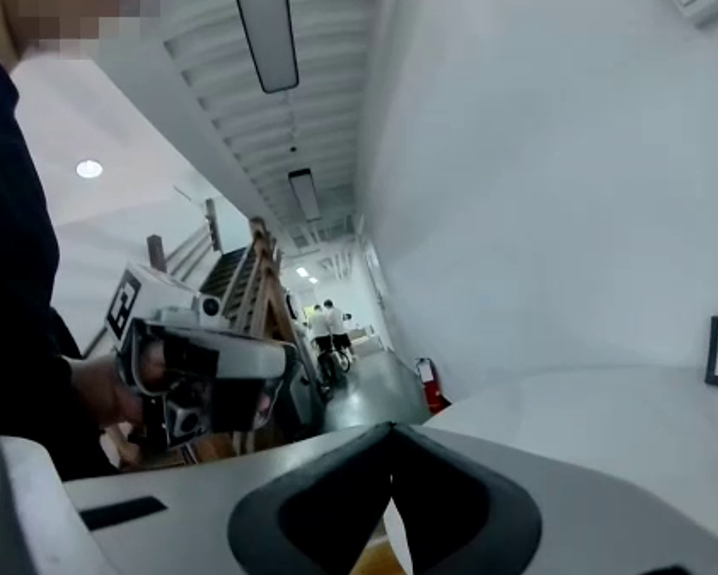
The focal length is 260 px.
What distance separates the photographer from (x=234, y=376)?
174 millimetres

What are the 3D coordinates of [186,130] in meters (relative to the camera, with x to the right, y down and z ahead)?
(-1.114, -0.992, 1.388)

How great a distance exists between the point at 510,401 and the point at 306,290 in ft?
18.035

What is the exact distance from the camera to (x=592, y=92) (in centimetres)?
30.9

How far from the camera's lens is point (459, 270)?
3.697ft

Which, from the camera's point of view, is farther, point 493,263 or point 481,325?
point 481,325

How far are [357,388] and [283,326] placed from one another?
1223 mm

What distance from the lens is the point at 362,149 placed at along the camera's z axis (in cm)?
229.4

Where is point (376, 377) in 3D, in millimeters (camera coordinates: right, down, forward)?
(212, 1215, 3331)

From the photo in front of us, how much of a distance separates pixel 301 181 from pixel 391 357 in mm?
2944

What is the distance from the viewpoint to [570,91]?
0.355 m

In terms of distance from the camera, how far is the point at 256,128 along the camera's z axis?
1.830m

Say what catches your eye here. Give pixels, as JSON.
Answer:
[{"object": "drawer", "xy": [362, 572]}]

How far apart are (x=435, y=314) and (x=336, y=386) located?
239.3 centimetres

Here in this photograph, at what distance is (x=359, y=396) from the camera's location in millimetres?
2858

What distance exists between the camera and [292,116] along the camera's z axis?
5.985 ft

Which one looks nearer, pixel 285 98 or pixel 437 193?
pixel 437 193

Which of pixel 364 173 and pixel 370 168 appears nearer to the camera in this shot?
pixel 370 168
